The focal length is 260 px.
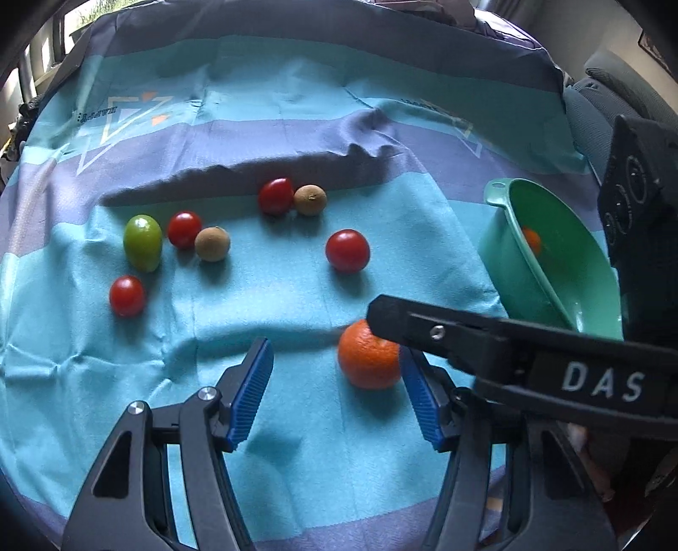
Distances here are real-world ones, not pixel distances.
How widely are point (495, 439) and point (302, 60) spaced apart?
531mm

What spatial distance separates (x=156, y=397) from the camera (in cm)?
11.6

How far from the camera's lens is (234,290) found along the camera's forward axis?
16.4 cm

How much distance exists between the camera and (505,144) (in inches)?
17.91

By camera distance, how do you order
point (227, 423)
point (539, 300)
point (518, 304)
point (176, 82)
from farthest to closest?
point (176, 82) → point (518, 304) → point (539, 300) → point (227, 423)

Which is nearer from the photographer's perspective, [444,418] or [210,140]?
[444,418]

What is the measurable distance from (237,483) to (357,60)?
1.989 ft

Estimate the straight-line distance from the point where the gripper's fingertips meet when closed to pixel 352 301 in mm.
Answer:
51

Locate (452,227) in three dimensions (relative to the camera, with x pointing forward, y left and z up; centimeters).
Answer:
(19.3, -9.1, 4.0)

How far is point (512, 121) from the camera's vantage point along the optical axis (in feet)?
1.455

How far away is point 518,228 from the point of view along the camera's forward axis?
0.471ft

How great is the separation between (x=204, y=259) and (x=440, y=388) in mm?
159

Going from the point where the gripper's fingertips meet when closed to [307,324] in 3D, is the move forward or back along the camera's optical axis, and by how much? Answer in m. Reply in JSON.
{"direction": "forward", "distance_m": 0.029}

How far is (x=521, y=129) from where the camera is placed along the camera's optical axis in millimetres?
447

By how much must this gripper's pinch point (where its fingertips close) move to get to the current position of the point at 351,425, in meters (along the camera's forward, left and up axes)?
(0.004, -0.007, -0.052)

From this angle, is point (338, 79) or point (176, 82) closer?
point (176, 82)

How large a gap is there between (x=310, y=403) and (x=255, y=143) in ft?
0.800

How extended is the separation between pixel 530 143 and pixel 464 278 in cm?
58.2

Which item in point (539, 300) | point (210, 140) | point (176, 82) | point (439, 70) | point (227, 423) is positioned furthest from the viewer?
point (439, 70)

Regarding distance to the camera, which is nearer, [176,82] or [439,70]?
[176,82]

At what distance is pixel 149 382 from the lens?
0.119 metres

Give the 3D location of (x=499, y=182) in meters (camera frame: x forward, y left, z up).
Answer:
(0.187, -0.141, 0.084)

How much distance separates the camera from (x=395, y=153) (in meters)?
0.230

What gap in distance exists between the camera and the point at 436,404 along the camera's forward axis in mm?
72

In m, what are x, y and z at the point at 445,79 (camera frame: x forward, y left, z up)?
(0.431, -0.242, 0.455)

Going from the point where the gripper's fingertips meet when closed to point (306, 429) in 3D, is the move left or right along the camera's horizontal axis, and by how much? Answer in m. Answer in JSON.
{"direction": "left", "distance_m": 0.019}

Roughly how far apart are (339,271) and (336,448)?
0.394 ft
